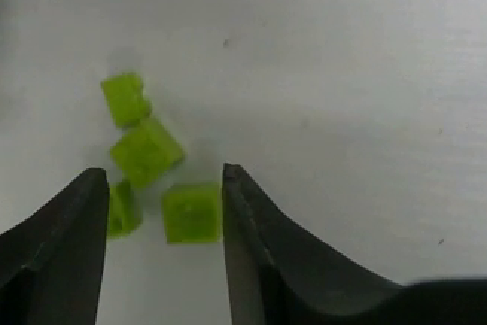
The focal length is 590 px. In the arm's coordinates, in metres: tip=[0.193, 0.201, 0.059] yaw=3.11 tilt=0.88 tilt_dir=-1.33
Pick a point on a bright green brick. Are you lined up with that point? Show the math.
Bright green brick: pixel (146, 151)
Going straight down, the gripper lands at: (205, 159)
Offset right in the image ≈ -0.014 m
Offset up in the image ≈ 0.004 m
Image right, in the arm's axes = (cos(yaw), sin(yaw)) = (cos(3.11), sin(3.11)) = (-1.000, 0.032)
Image up, in the arm's axes = (-sin(yaw), cos(yaw)) = (-0.032, -1.000)
Move = offset right × image right + offset up × image up = -0.014 × (-1.000, 0.032) + 0.004 × (-0.032, -1.000) = (0.014, -0.004) m
New position = tip + move = (0.193, 0.201) + (0.014, -0.004) = (0.207, 0.197) m
Length of the move = √(0.014² + (-0.004)²) = 0.015 m
Lined up (within 0.02 m)? 0.015 < 0.02, so yes
